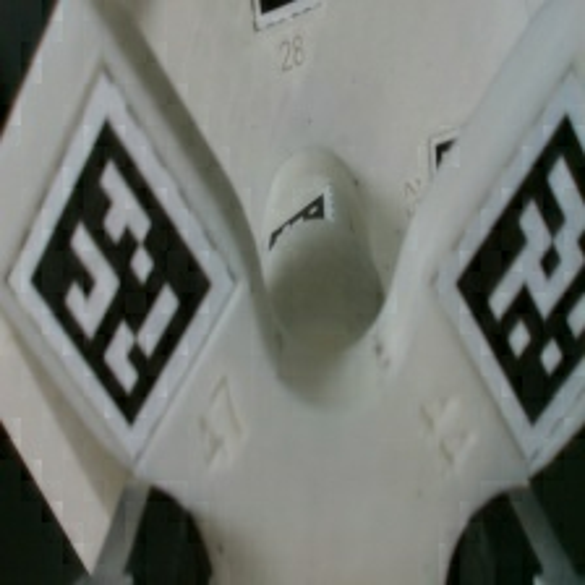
the cross seen at (309, 288) compared to the surface at (40, 497), nearer: The cross seen at (309, 288).
depth reading for the surface at (184, 50): 16 cm.
camera-to-surface at (489, 265) distance: 6 cm.
